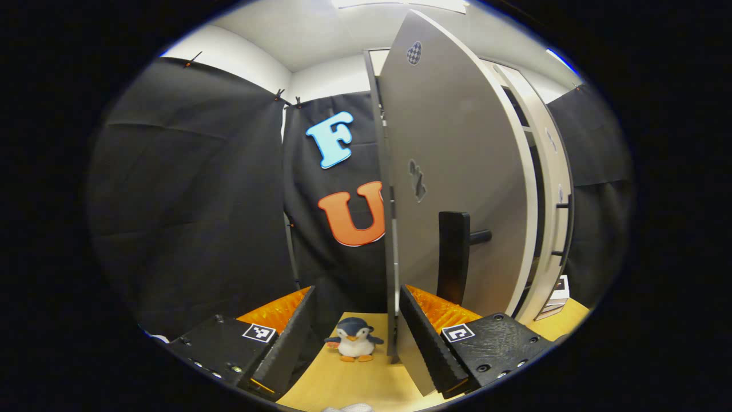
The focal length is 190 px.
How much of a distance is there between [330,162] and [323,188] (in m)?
0.191

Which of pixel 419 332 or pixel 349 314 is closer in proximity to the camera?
pixel 419 332

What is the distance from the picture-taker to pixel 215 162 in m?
0.581

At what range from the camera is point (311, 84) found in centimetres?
107.5

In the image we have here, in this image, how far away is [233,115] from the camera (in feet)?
2.028

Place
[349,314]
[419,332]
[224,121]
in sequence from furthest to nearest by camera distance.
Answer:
1. [349,314]
2. [224,121]
3. [419,332]

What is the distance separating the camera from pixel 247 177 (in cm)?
76.1

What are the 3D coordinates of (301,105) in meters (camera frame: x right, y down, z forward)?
(-0.451, -0.818, 1.054)

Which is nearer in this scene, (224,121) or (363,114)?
(224,121)

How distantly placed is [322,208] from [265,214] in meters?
0.338

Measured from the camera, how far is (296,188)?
1.056 meters

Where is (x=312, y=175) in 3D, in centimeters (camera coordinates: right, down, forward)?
(-31.8, -21.5, 105.7)

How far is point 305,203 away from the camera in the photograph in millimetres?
1070

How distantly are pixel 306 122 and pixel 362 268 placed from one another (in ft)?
3.751

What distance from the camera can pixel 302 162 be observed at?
1.058 m

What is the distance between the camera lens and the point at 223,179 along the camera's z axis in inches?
24.74

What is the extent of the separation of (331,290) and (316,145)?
42.34 inches

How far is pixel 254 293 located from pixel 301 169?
0.854 meters

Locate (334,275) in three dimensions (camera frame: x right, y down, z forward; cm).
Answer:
(-19.1, 48.5, 106.4)

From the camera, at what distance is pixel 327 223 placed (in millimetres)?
1055

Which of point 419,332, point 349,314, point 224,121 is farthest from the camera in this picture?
point 349,314

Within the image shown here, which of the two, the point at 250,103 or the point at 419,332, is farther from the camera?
the point at 250,103

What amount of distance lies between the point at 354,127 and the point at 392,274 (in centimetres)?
100.1
